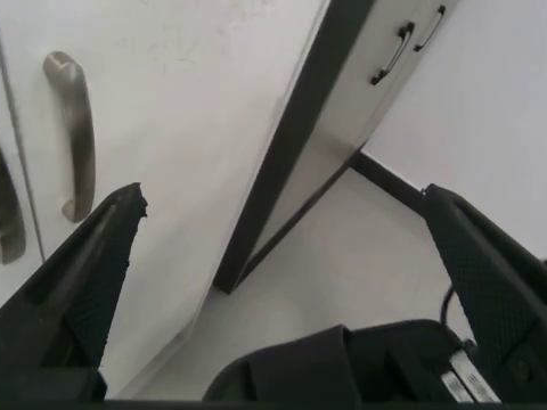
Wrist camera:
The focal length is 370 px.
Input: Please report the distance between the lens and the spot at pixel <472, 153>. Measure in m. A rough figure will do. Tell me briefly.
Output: 1.2 m, roughly.
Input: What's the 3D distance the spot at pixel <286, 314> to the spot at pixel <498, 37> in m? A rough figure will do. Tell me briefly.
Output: About 1.0 m apart.
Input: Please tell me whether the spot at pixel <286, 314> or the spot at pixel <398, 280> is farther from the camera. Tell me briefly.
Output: Probably the spot at pixel <398, 280>.
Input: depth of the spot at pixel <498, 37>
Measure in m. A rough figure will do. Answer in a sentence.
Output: Its depth is about 1.1 m.
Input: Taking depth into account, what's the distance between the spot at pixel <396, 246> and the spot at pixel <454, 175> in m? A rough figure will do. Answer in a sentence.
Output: I'd say 0.3 m.
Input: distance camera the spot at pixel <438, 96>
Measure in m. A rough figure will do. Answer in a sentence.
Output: I'd estimate 1.2 m.
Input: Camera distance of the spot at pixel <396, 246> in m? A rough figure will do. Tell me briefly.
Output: Close to 1.3 m.
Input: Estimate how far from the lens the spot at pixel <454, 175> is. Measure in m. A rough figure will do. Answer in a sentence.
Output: The spot at pixel <454, 175> sits about 1.3 m away.
